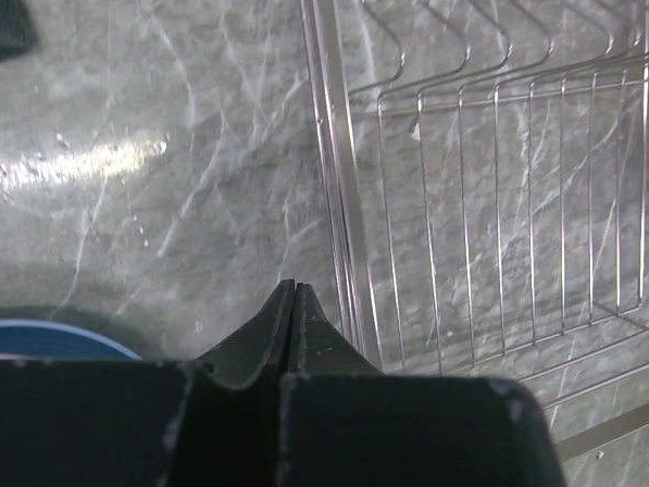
From the lens, the spot at <340, 188> is about 296 mm away.
Judging by eye, the spot at <14, 179> is 231 mm from the camera.
Of the pair the spot at <536, 445> and the spot at <585, 348>, the one farther out is the spot at <585, 348>.
Between the spot at <613, 299> and the spot at <33, 302>, the lens is nearest to the spot at <33, 302>.
In camera coordinates, the spot at <336, 322> has a depth of 312 mm.
